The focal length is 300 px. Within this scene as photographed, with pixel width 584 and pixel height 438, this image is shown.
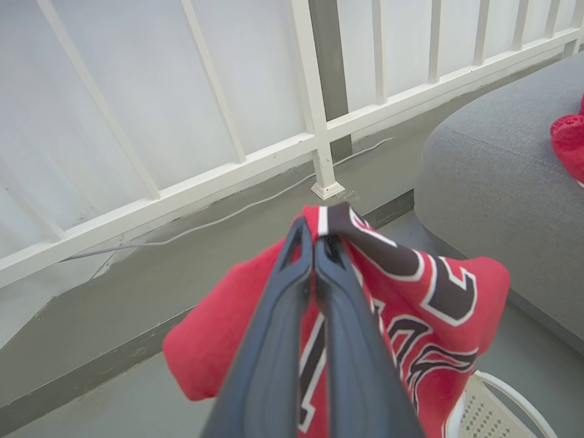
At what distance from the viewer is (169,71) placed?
2.341ft

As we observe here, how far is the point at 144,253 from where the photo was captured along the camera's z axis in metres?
0.779

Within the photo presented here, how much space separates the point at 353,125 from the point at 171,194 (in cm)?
46.2

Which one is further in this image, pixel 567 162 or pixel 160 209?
pixel 160 209

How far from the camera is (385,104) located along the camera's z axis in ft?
2.459

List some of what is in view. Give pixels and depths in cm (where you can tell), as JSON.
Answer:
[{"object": "jersey", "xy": [436, 305]}, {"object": "white railing", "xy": [314, 134], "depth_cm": 69.8}]

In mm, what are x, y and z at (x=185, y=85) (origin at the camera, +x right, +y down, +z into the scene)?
(-270, -342, 746)

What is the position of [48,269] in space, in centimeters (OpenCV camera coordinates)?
(-57.2, 12.0, 69.6)

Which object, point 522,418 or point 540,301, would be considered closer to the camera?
point 522,418

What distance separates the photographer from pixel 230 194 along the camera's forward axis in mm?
915

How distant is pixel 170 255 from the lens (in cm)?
75.4

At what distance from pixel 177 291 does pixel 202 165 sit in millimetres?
385

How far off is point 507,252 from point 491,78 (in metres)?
0.811

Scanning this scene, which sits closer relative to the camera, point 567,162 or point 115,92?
point 567,162

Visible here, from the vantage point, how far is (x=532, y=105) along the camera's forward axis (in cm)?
43.4

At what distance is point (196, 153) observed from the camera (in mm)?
850

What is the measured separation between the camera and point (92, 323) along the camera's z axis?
63.5 centimetres

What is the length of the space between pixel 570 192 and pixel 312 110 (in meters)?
0.488
